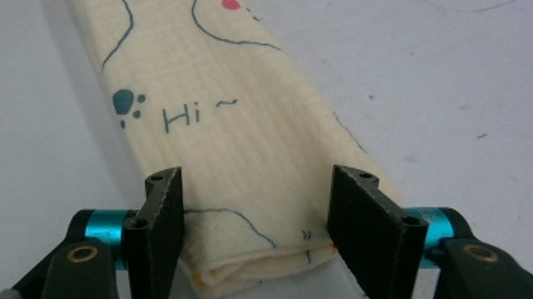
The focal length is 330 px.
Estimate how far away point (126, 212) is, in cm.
7.9
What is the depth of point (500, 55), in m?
0.150
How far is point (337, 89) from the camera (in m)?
0.142
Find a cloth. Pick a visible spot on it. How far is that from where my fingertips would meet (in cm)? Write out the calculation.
Where the fingertips would meet: at (249, 199), depth ≈ 11.2 cm
Cloth: at (222, 114), depth ≈ 11.6 cm
Forward = object depth - fingertip depth = 11.6 - 11.2 = 0.4 cm
Right of the fingertips ≈ -0.9 cm
Down from the fingertips ≈ -3.0 cm
Total distance = sqrt(forward^2 + right^2 + down^2) = sqrt(0.4^2 + (-0.9)^2 + (-3.0)^2) = 3.2 cm
